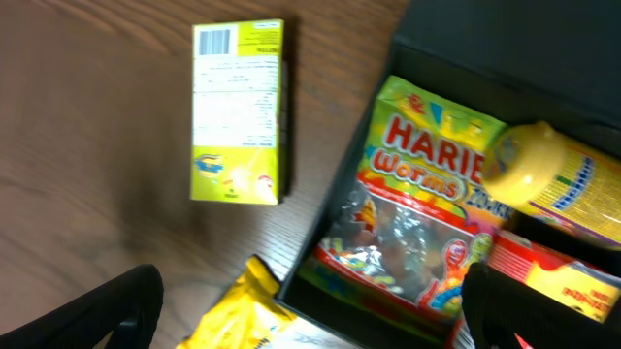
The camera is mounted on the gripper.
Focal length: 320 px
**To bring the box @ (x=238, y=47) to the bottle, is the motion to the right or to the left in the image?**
right

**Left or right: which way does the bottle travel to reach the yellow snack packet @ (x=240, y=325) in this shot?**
left

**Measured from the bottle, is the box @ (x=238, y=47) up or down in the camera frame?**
up

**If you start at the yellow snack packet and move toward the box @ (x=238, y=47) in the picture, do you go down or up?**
up

